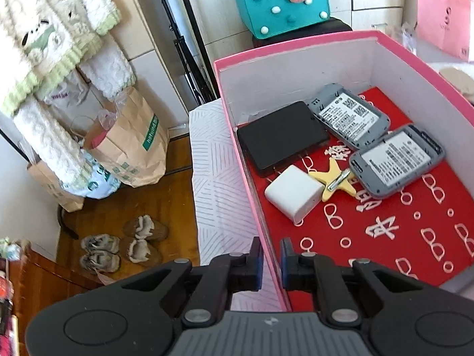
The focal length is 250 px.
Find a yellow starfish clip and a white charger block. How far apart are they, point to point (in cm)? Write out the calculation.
Yellow starfish clip: pixel (334, 179), depth ≈ 23.5 cm
White charger block: pixel (295, 193), depth ≈ 22.7 cm
Gap across the image ≈ 4.1 cm
Depth gap = 23.5 - 22.7 = 0.8 cm
Distance = sqrt(gap across the image^2 + depth gap^2) = sqrt(4.1^2 + 0.8^2) = 4.2 cm
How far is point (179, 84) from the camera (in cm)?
111.5
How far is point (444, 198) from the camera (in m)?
0.200
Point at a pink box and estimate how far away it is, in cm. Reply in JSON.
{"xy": [260, 81], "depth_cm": 26.8}
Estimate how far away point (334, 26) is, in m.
0.762
